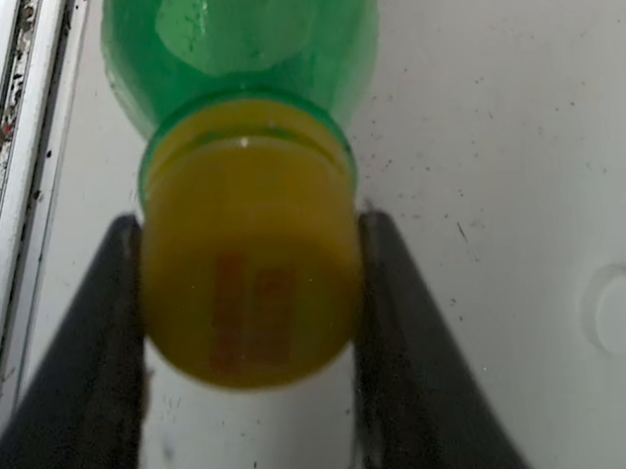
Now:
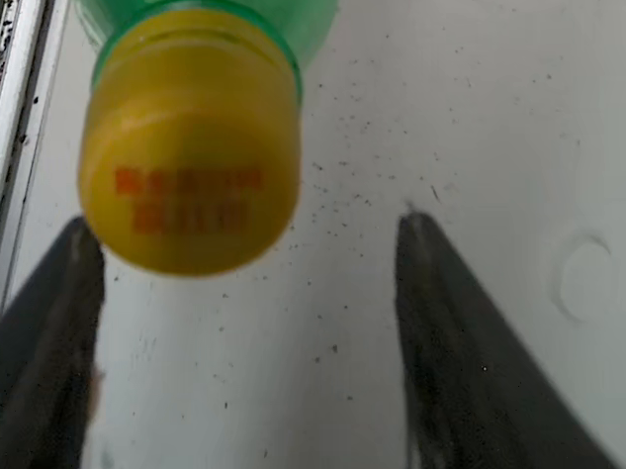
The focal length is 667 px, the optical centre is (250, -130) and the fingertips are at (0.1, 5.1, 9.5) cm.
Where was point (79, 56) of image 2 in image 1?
[108, 126]
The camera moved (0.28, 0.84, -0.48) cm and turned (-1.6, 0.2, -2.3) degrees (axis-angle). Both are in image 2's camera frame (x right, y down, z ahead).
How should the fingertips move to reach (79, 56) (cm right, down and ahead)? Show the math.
Match in image 1: (108, 126)
Lens distortion: small, but non-square pixels can throw off triangulation
Depth by eye: about 30.4 cm
Right of the camera: about -7.8 cm
Down from the camera: about 7.9 cm
From the fingertips = (right, down, depth) - fingertips = (-7.8, 7.9, 30.4) - (0.1, 5.1, 9.5) = (-7.9, 2.8, 20.9) cm
Would the fingertips close on that exact spot? no
